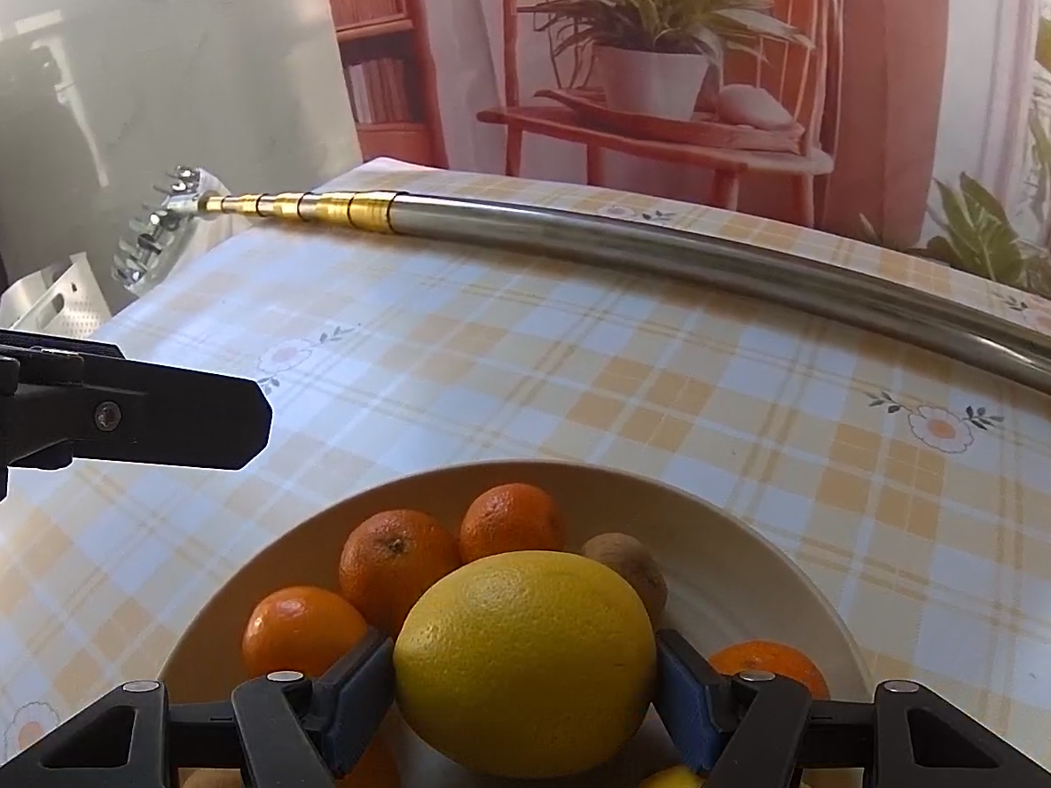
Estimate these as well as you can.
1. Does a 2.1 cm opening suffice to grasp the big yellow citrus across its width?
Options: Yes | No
No
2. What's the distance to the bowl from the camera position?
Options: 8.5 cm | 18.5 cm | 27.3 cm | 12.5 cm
18.5 cm
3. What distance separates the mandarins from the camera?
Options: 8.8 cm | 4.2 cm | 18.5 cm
18.5 cm
